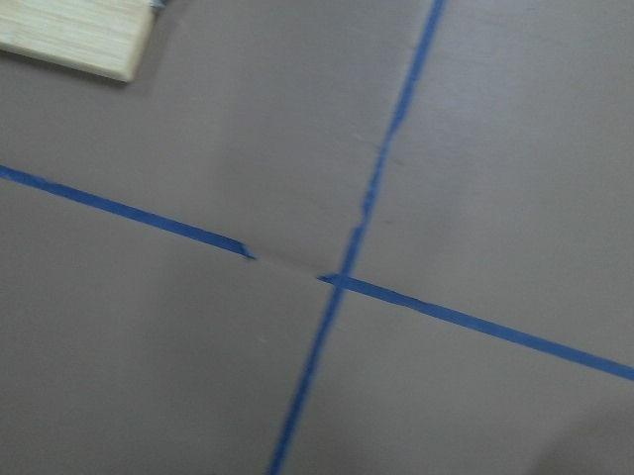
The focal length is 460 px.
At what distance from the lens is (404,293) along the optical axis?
0.369m

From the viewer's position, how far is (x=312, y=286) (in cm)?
37.1

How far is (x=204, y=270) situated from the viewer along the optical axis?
14.73 inches

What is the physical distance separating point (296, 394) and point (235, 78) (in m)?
0.266

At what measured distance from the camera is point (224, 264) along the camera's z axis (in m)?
0.374

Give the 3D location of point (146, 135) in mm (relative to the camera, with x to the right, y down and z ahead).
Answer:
(-144, -85, 385)

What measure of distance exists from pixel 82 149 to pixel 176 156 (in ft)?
0.263

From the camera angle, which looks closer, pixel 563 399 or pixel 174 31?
pixel 563 399

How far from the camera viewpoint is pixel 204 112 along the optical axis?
0.385 meters

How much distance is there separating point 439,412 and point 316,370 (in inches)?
4.01

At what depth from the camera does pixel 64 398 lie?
368 mm

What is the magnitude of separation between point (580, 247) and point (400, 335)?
0.161 metres

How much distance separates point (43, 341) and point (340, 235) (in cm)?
25.7

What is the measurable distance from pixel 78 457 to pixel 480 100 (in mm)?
437

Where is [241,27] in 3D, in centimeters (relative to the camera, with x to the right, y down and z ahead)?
(-6.6, -17.8, 39.1)

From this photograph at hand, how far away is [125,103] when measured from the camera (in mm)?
387

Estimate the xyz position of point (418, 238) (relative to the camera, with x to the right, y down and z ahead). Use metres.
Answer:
(0.082, 0.002, 0.372)

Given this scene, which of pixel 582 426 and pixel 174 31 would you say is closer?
pixel 582 426

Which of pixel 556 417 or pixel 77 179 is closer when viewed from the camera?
pixel 556 417

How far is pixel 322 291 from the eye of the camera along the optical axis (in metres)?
0.371

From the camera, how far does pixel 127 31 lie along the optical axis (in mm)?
378
